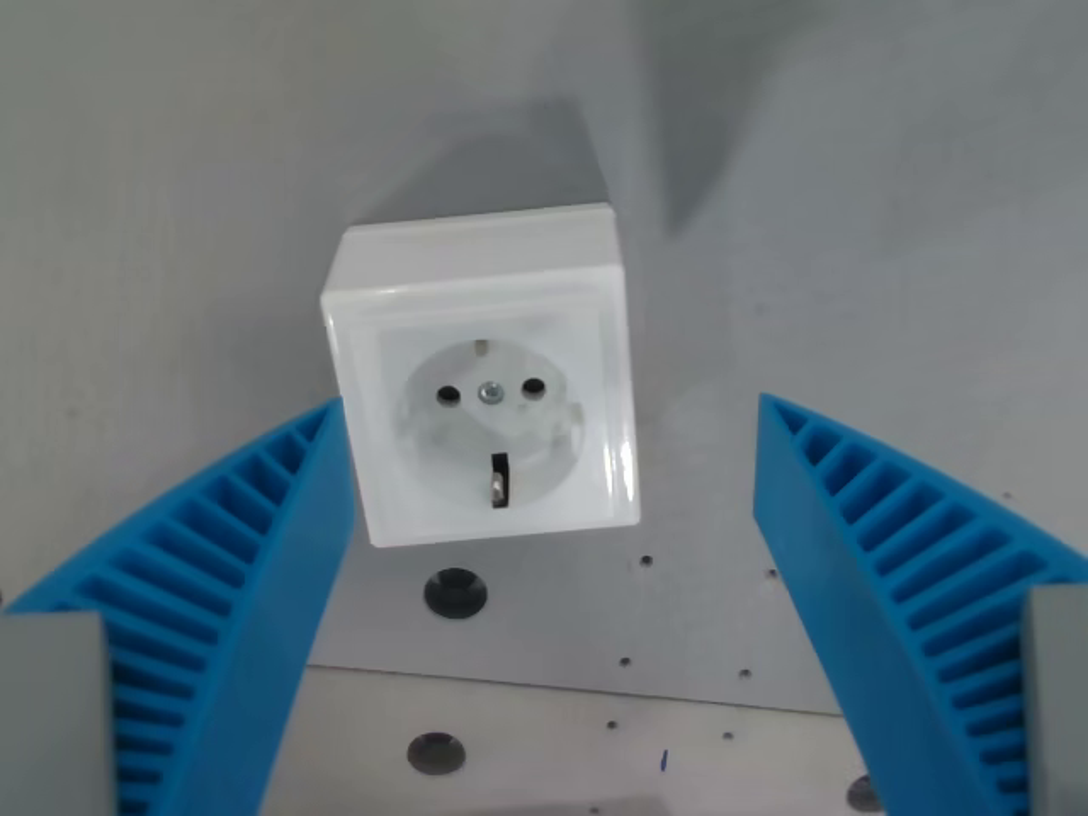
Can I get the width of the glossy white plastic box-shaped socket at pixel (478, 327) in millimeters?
60 mm.

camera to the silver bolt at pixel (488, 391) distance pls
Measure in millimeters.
230 mm.

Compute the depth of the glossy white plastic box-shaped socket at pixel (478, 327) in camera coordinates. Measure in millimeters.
205 mm.

